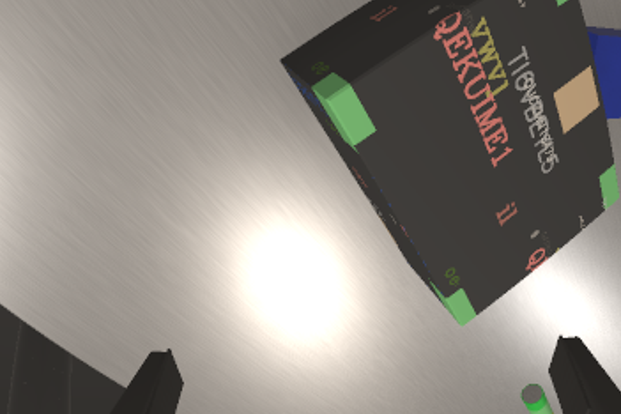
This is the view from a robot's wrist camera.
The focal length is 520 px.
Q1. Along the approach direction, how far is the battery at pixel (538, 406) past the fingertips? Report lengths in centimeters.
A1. Around 15.1 centimeters.

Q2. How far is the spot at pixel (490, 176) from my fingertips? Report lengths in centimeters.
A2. Around 9.3 centimeters.

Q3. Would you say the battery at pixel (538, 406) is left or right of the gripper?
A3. Right.

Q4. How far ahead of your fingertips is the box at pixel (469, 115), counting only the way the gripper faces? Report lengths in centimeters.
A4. Around 7.4 centimeters.

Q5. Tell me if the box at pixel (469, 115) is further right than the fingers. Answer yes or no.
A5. Yes.

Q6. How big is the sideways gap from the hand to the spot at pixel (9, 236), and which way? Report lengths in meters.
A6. Left: 0.141 meters.

